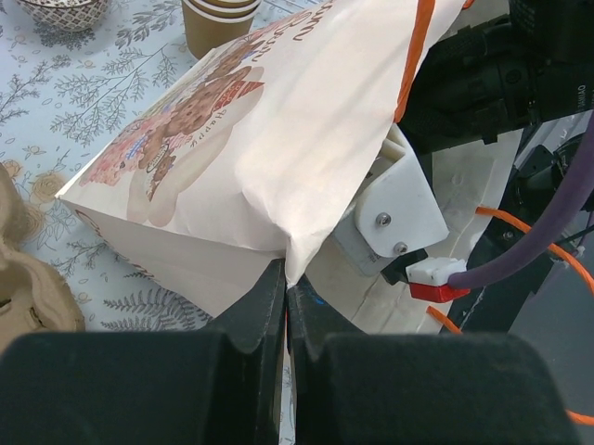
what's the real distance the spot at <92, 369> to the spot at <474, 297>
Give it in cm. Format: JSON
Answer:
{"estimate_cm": 49.5}
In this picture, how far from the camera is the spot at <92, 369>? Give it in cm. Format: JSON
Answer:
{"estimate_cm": 3.1}
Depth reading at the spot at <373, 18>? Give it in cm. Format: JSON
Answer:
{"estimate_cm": 15.8}
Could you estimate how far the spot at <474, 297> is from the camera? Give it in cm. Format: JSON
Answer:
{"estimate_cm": 45.2}
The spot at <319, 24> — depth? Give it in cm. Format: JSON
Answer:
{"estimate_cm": 16.6}
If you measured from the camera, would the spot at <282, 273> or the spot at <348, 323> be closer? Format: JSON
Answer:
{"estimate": "spot at <348, 323>"}
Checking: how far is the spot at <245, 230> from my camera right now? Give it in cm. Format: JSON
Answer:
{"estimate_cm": 13.3}
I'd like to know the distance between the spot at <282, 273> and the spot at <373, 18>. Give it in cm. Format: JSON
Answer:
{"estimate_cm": 11.9}
